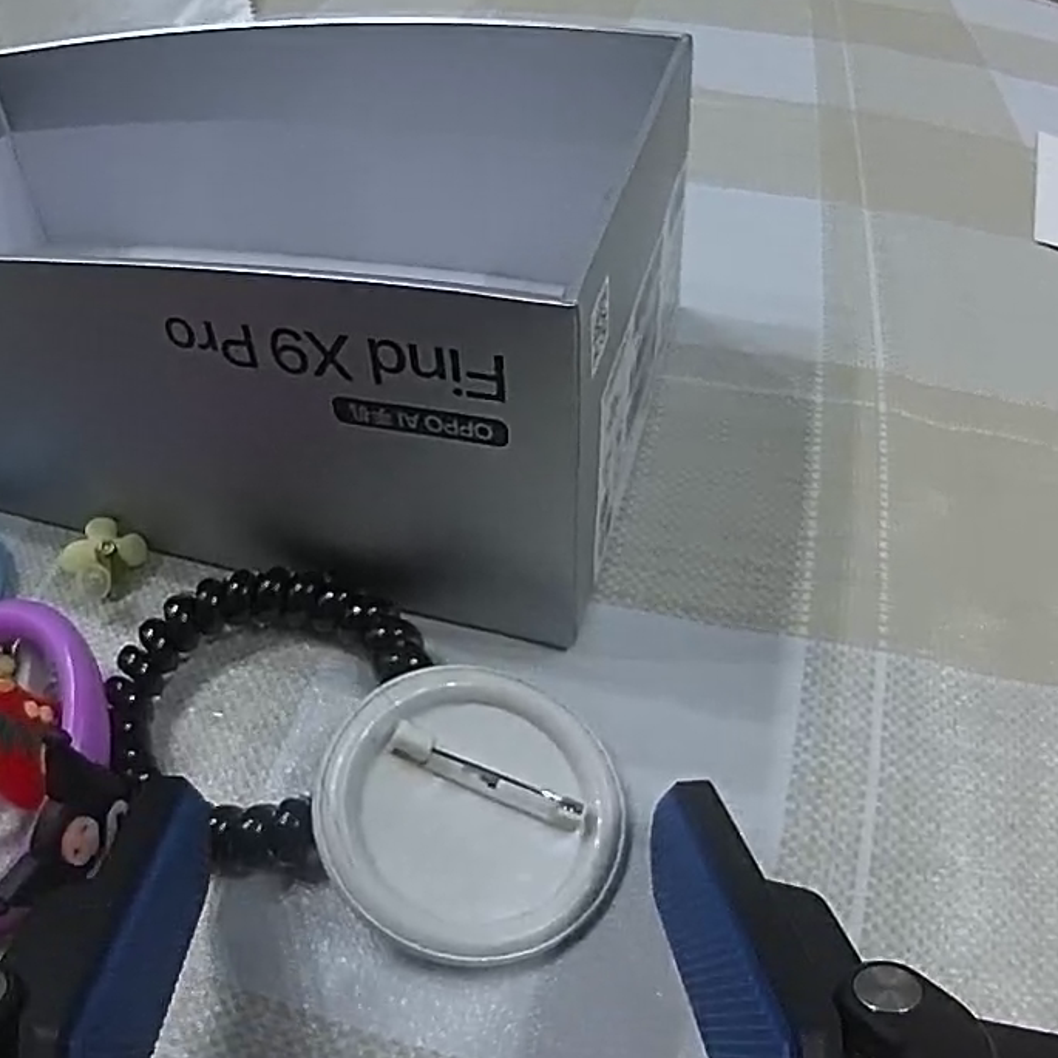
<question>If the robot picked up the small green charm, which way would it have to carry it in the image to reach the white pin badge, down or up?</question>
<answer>down</answer>
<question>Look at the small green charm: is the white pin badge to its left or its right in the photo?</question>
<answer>right</answer>
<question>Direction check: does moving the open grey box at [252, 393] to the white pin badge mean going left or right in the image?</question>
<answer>right</answer>
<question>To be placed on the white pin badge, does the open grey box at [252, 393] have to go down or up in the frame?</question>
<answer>down</answer>
